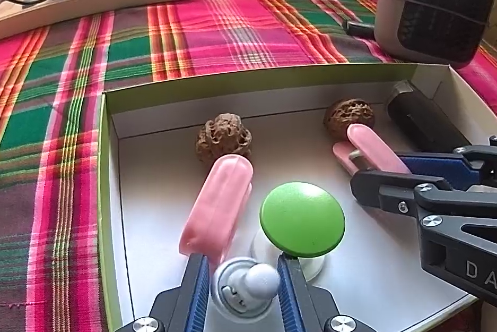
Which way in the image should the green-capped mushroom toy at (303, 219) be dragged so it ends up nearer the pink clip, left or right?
Left
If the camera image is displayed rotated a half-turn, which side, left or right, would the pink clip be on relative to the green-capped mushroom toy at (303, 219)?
Right
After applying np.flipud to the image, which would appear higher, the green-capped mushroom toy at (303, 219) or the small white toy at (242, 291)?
The small white toy
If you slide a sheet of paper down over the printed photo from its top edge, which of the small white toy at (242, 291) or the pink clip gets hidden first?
The pink clip
